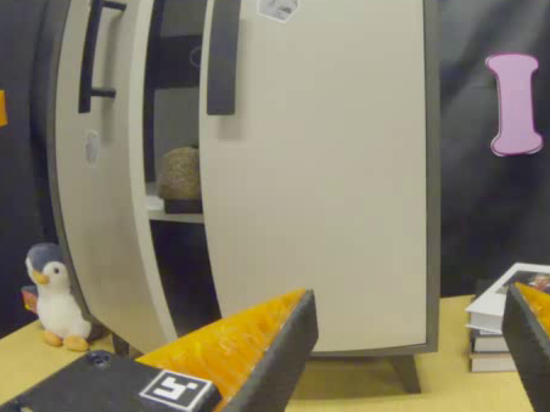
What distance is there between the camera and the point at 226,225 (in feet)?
1.431

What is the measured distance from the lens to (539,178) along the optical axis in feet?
2.697

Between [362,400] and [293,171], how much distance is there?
44.1 cm

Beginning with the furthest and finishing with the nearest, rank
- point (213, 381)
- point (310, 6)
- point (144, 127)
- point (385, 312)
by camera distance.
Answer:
point (144, 127)
point (385, 312)
point (310, 6)
point (213, 381)

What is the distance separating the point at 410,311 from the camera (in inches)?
18.46

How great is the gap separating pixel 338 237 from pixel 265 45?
0.825 feet

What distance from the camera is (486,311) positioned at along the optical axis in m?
0.599

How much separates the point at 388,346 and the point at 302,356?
40.3cm

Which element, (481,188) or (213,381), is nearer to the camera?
(213,381)

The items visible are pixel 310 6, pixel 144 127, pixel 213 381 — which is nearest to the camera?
pixel 213 381

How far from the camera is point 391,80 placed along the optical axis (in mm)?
388

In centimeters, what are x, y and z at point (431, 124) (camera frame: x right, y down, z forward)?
(17.4, -10.2, 40.0)

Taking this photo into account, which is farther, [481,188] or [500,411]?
[481,188]

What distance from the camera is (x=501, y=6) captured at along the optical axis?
72.3 cm

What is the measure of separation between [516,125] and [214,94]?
30.66 inches

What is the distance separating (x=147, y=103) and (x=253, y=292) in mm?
495

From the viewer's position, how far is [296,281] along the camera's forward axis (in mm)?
454

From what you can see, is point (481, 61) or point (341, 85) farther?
point (481, 61)

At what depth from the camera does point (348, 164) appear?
41.4 cm

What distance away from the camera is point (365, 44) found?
0.377 m

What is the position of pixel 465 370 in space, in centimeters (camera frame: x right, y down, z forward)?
(32.5, 37.7, 62.6)

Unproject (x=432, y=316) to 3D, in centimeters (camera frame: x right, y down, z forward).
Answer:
(19.6, 17.5, 47.2)

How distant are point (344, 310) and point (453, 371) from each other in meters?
0.357
